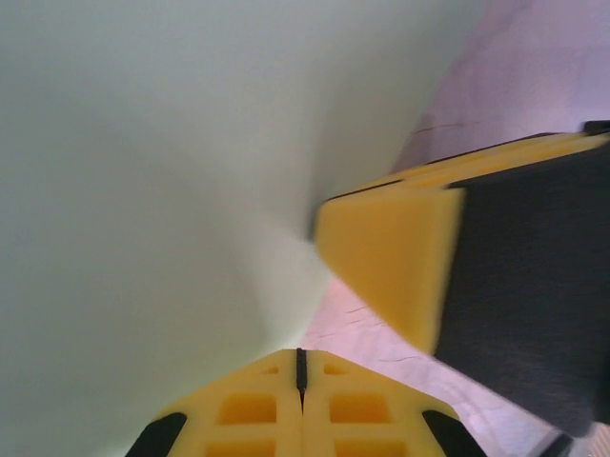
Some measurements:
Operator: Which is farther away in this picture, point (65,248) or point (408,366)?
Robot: point (408,366)
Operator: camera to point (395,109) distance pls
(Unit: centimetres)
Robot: 10.8
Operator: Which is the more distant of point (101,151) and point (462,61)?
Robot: point (462,61)
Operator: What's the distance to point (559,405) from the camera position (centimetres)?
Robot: 7.0
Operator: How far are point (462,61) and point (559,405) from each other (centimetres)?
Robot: 10.2
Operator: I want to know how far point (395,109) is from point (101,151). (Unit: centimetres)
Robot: 7.8
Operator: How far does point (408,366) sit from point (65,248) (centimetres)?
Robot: 13.4
